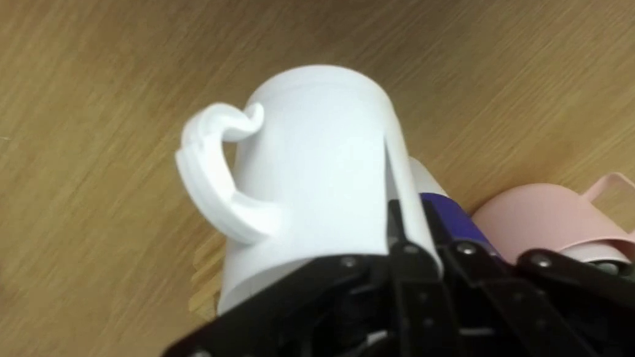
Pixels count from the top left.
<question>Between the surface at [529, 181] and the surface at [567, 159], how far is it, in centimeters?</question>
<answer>about 3.5cm</answer>
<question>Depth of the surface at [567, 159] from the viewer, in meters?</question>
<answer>about 0.371m</answer>
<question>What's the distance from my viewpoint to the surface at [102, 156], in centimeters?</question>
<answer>about 30.8cm</answer>
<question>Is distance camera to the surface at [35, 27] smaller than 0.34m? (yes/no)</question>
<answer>yes</answer>
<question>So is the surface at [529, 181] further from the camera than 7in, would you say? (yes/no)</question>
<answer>yes</answer>
